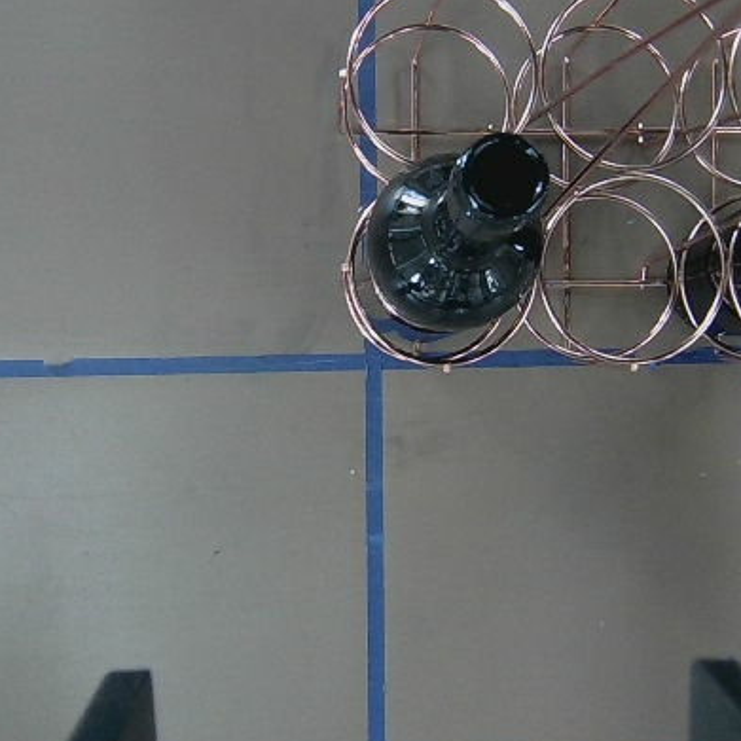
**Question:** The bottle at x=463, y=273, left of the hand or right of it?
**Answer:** right

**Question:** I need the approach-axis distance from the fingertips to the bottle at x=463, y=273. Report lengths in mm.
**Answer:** about 181 mm

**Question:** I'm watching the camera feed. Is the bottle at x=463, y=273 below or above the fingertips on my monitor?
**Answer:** above

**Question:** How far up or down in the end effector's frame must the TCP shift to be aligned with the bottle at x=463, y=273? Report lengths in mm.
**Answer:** up by 75 mm

